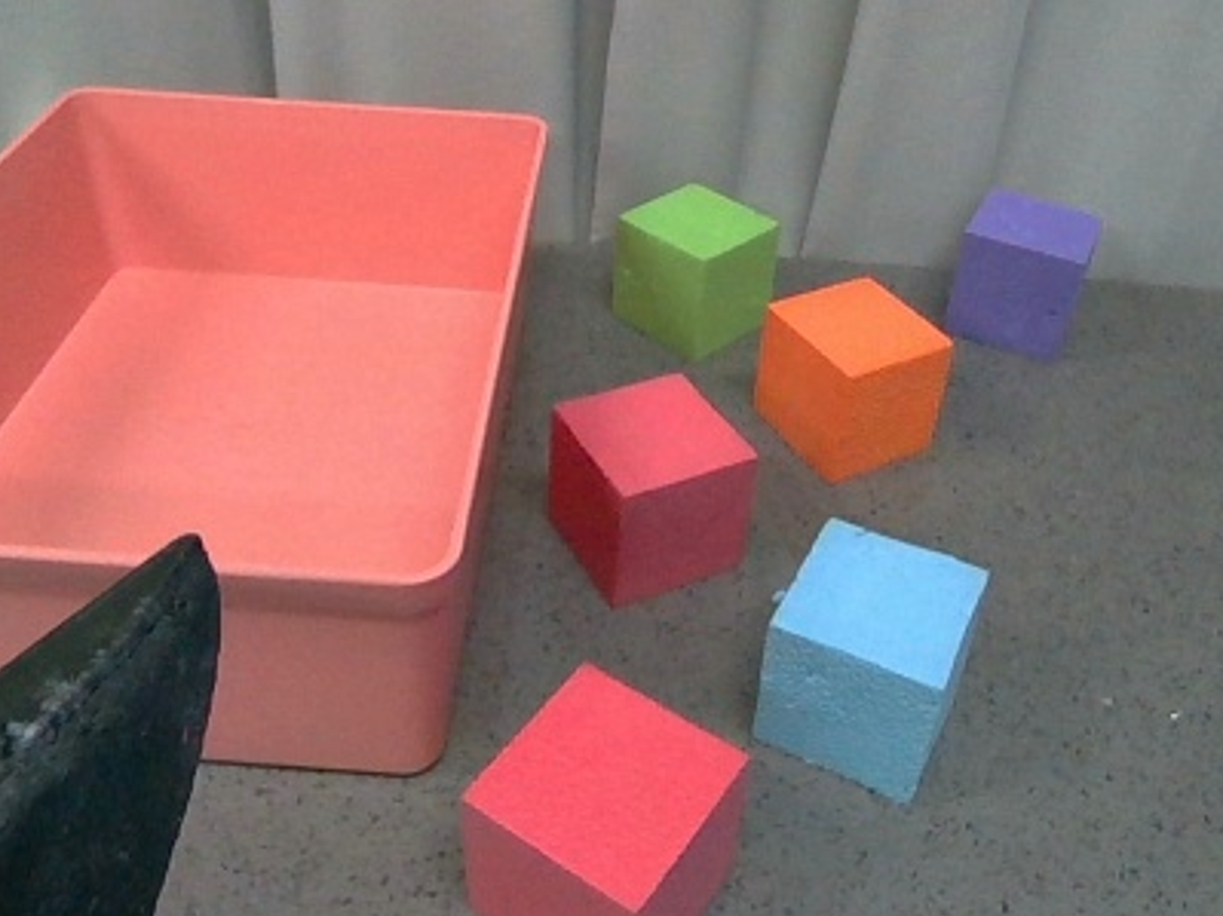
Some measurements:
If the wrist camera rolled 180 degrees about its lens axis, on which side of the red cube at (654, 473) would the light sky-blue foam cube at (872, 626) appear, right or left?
left

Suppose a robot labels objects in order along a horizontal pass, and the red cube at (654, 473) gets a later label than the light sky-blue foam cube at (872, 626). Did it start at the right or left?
right

